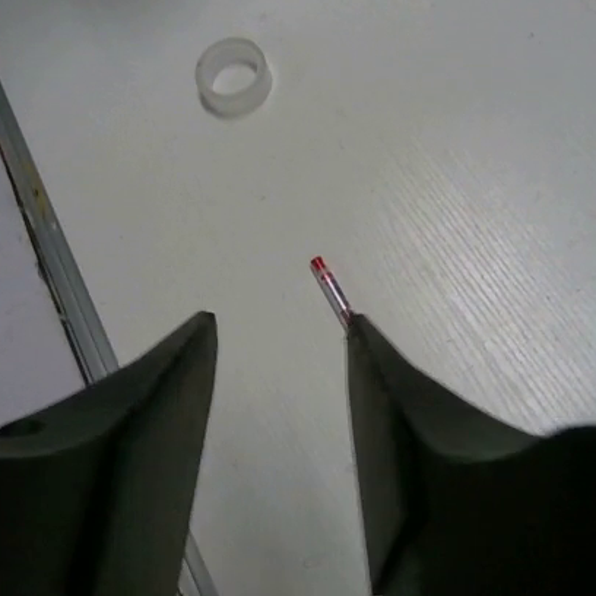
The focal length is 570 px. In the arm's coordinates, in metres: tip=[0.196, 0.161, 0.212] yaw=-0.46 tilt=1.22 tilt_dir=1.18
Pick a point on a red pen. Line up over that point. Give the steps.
Red pen: at (330, 287)
Where the gripper would land: (354, 397)
Error right in the image ≈ -0.013 m
Error up in the image ≈ 0.066 m
Image right, in the arm's axes = (cos(yaw), sin(yaw)) = (cos(-0.46), sin(-0.46)) = (0.896, -0.444)
Image up, in the arm's axes = (-sin(yaw), cos(yaw)) = (0.444, 0.896)
Move = error right × image right + error up × image up = -0.013 × (0.896, -0.444) + 0.066 × (0.444, 0.896) = (0.018, 0.065) m
Target = tip + move = (0.196, 0.161) + (0.018, 0.065) = (0.214, 0.226) m
Length of the move = √(0.018² + 0.065²) = 0.067 m
Lined up before the move (within 0.02 m)? 0.067 ≥ 0.02, so no
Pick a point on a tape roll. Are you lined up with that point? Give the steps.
Tape roll: at (234, 78)
Where the gripper would land: (354, 397)
Error right in the image ≈ -0.081 m
Error up in the image ≈ 0.224 m
Image right, in the arm's axes = (cos(yaw), sin(yaw)) = (cos(-0.46), sin(-0.46)) = (0.896, -0.444)
Image up, in the arm's axes = (-sin(yaw), cos(yaw)) = (0.444, 0.896)
Move = error right × image right + error up × image up = -0.081 × (0.896, -0.444) + 0.224 × (0.444, 0.896) = (0.027, 0.237) m
Target = tip + move = (0.196, 0.161) + (0.027, 0.237) = (0.223, 0.398) m
Length of the move = √(0.027² + 0.237²) = 0.239 m
Lined up (within 0.02 m)? 0.239 ≥ 0.02, so no
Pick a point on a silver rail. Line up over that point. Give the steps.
Silver rail: at (15, 167)
Where the gripper would land: (354, 397)
Error right in the image ≈ -0.251 m
Error up in the image ≈ 0.171 m
Image right, in the arm's axes = (cos(yaw), sin(yaw)) = (cos(-0.46), sin(-0.46)) = (0.896, -0.444)
Image up, in the arm's axes = (-sin(yaw), cos(yaw)) = (0.444, 0.896)
Move = error right × image right + error up × image up = -0.251 × (0.896, -0.444) + 0.171 × (0.444, 0.896) = (-0.149, 0.265) m
Target = tip + move = (0.196, 0.161) + (-0.149, 0.265) = (0.047, 0.426) m
Length of the move = √((-0.149)² + 0.265²) = 0.304 m
Lined up before the move (within 0.02 m)? 0.304 ≥ 0.02, so no
